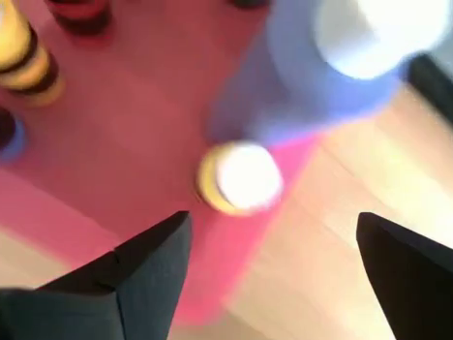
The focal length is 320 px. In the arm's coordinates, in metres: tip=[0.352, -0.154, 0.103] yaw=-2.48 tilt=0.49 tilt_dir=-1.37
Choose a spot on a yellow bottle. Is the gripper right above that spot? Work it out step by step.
Yellow bottle: at (237, 178)
Spot straight below the gripper: (224, 210)
Gap right in the image ≈ -0.011 m (measured in the arm's xy plane; from this camera angle, the point appears right of the landing spot)
Gap up in the image ≈ 0.017 m
Image right, in the arm's axes = (cos(yaw), sin(yaw)) = (cos(-2.48), sin(-2.48)) = (-0.789, -0.614)
Image up, in the arm's axes = (-sin(yaw), cos(yaw)) = (0.614, -0.789)
Move = gap right × image right + gap up × image up = -0.011 × (-0.789, -0.614) + 0.017 × (0.614, -0.789) = (0.019, -0.007) m
New position = tip + move = (0.352, -0.154) + (0.019, -0.007) = (0.371, -0.161) m
Distance to move = √(0.019² + (-0.007)²) = 0.02025 m
Lined up (within 0.02 m)? 0.02025 ≥ 0.02, so no
